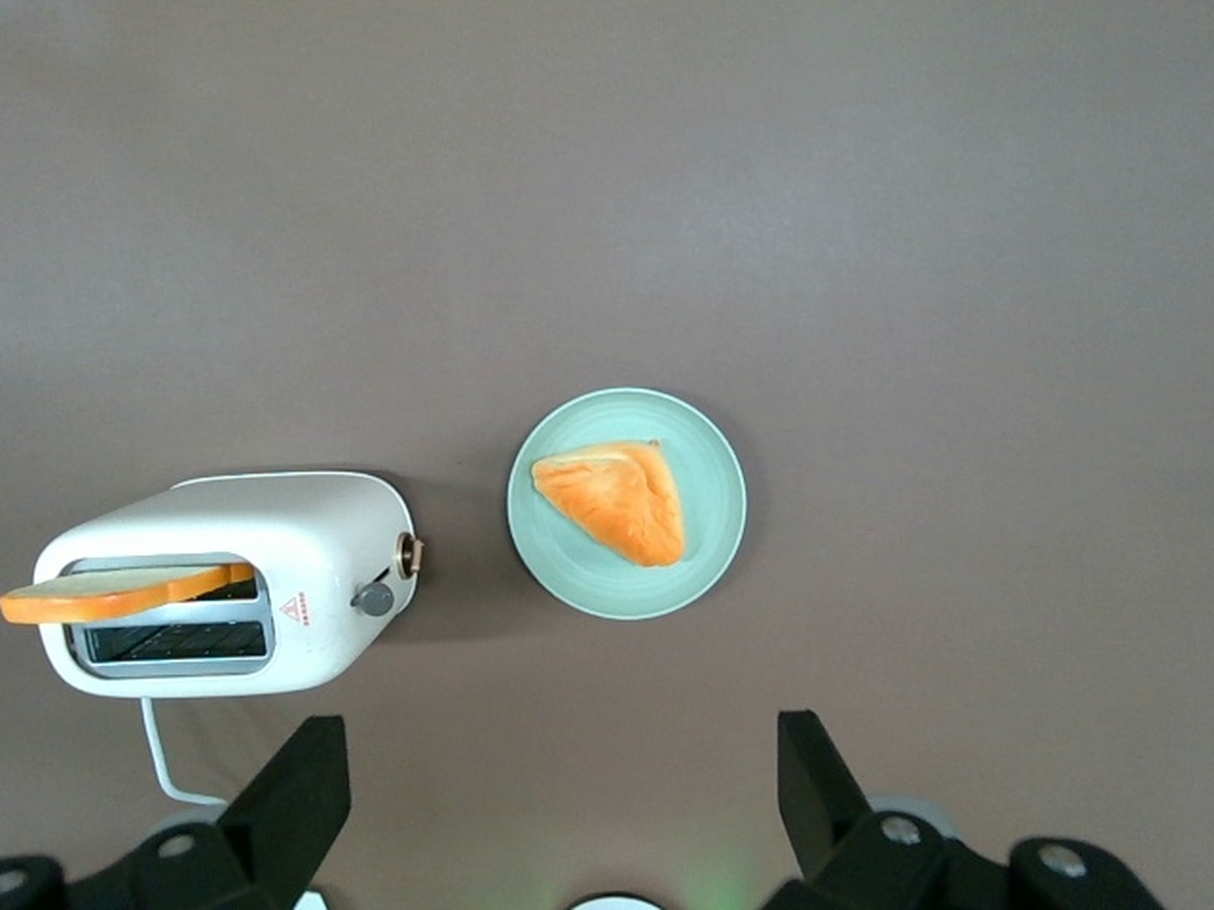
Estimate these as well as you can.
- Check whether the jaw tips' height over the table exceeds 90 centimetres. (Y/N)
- N.
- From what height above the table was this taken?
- The camera is at 61.9 centimetres.
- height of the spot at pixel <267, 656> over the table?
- It's 15.8 centimetres up.
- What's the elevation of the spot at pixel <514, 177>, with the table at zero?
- It's 0.0 centimetres up.
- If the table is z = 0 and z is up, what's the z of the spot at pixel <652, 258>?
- Its height is 0.0 centimetres.
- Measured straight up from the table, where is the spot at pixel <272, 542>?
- Its height is 16.0 centimetres.
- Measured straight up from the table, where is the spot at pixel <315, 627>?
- Its height is 16.3 centimetres.
